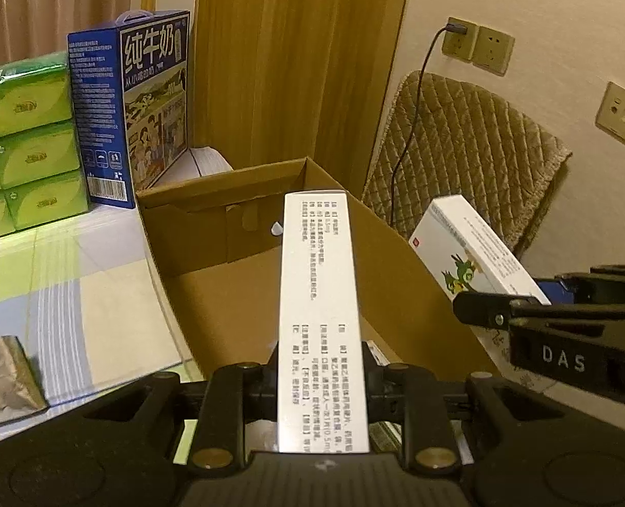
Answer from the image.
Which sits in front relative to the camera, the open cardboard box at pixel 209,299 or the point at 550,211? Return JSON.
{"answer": "open cardboard box at pixel 209,299"}
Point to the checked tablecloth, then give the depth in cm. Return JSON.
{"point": [51, 279], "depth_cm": 42}
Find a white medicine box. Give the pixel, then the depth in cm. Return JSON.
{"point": [320, 310], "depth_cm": 12}
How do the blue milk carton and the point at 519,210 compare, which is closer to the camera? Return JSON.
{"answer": "blue milk carton"}
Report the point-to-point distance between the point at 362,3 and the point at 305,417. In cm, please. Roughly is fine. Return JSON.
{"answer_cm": 87}
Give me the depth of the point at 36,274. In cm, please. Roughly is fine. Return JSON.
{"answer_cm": 42}
